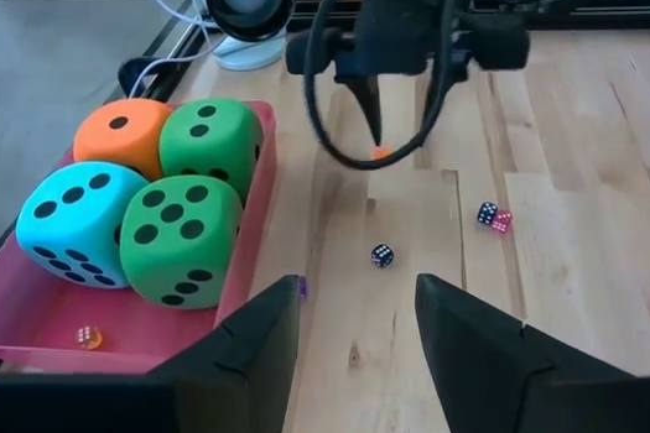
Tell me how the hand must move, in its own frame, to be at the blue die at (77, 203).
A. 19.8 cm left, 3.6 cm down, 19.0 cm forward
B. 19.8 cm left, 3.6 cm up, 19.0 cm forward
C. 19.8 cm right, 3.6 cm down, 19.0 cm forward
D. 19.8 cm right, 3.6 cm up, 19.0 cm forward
A

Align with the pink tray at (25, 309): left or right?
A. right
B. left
B

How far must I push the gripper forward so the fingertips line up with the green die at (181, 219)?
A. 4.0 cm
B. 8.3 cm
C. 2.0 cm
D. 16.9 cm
D

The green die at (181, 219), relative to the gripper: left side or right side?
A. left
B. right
A

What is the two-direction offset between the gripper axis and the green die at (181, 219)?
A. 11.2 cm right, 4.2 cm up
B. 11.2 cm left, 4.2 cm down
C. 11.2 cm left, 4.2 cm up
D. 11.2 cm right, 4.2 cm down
B

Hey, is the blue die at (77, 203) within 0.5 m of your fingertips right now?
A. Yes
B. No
A

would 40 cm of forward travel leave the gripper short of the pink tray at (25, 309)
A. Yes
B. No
B

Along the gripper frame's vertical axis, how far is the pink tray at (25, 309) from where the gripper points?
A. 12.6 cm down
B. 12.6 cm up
A

